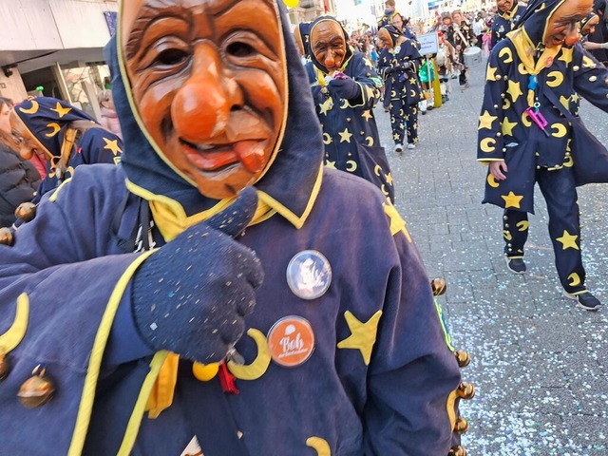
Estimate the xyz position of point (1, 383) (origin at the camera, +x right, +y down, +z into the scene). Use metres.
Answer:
(-0.47, 0.24, 0.70)

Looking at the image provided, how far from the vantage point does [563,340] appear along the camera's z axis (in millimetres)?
2719

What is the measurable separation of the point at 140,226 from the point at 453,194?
475 cm

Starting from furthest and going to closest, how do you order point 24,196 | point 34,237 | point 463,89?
point 463,89, point 24,196, point 34,237

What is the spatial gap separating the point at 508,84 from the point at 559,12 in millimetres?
499

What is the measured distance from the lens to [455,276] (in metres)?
3.58

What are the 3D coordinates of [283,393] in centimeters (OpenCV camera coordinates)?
(-4, 35, 96)

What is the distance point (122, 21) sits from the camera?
86 centimetres

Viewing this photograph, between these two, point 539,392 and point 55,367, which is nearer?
point 55,367

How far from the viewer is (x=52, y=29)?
29.9 ft

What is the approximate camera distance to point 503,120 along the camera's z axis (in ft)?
10.2

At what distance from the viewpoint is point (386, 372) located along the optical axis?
105cm

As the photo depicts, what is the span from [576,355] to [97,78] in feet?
43.2

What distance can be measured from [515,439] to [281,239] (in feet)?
6.18

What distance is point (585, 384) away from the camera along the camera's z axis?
2.40m

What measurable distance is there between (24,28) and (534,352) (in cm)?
954

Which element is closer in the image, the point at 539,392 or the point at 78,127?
the point at 539,392

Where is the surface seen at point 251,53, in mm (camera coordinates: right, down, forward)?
(-100, -331, 869)

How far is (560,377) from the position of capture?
2471mm

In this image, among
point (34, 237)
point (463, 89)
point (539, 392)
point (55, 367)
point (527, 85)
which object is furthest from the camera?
point (463, 89)

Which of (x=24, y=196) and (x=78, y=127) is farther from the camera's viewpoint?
(x=24, y=196)

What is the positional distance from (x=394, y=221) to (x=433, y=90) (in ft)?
31.3

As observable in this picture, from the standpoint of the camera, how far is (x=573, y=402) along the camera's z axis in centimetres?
231
